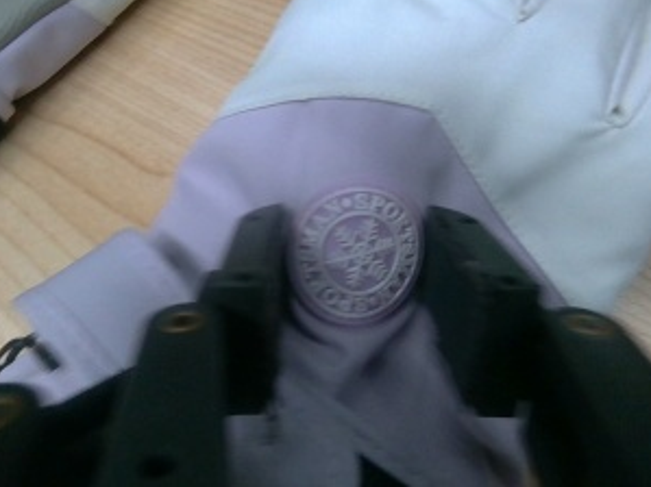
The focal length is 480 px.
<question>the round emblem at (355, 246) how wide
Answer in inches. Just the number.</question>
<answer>1.0</answer>
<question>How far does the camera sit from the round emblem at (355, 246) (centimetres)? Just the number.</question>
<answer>9.3</answer>
